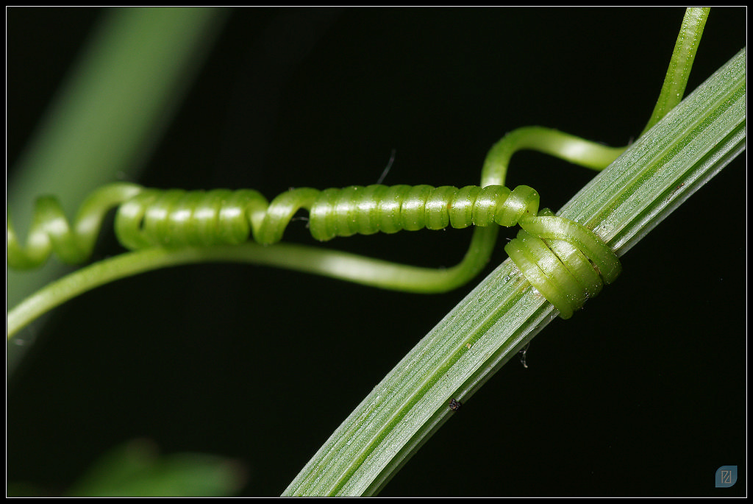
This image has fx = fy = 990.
> Depth reading at the green plant stem at (323,257)? Report lengths in m. Use a full sentence.
The green plant stem at (323,257) is at a depth of 0.069 m.
> At what distance from the camera does the point at (599,346) appear? Report lengths in m. Use a full sentence.
The camera is separated from the point at (599,346) by 0.067 m.
> In this picture, how far from the camera is the point at (693,149)? Report lengths in m. Use a full sentence.
The distance between the camera and the point at (693,149) comes out to 0.052 m.
> Check whether the distance from the camera to the point at (624,109) exceeds 0.06 m. (Y/N)
Y
> Camera distance of the point at (228,235)? Report lengths in m. Use a full sentence.
Looking through the camera, the point at (228,235) is about 0.062 m away.
